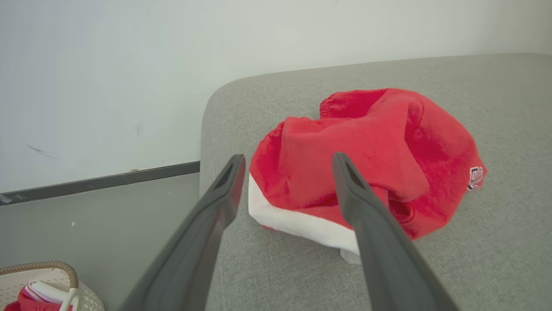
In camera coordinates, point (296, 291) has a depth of 154 millimeters.
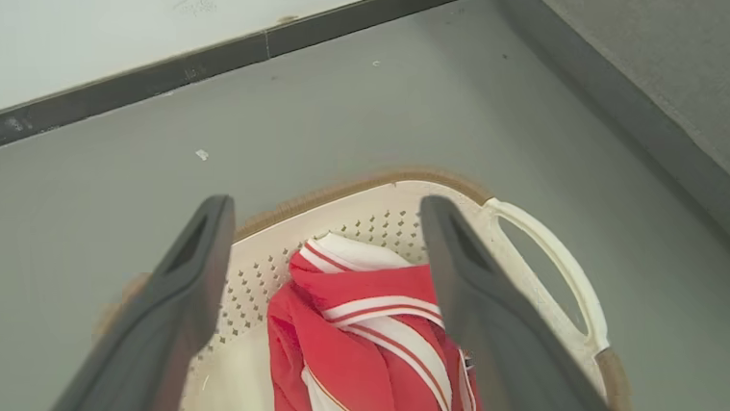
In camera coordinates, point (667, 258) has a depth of 476 millimeters.
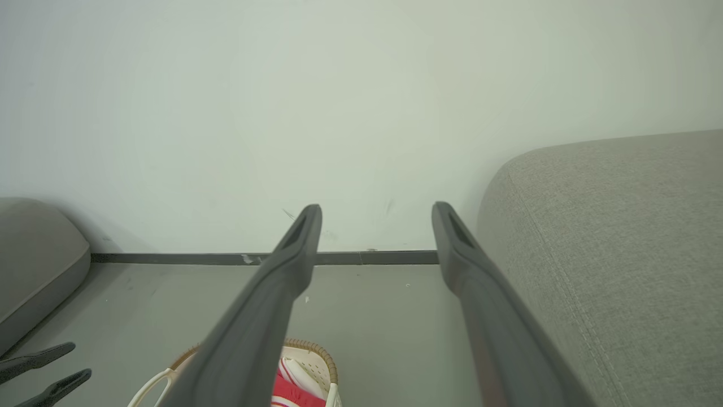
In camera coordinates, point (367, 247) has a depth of 702 millimeters.
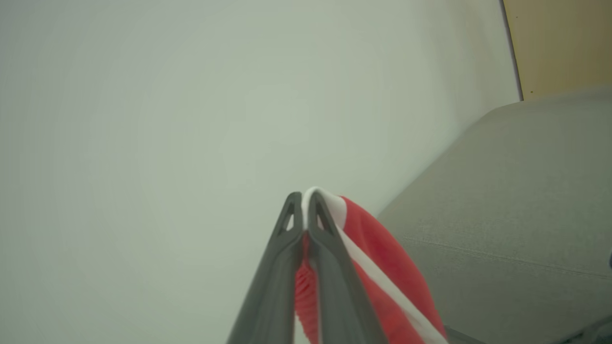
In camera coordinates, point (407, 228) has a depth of 566 millimeters.
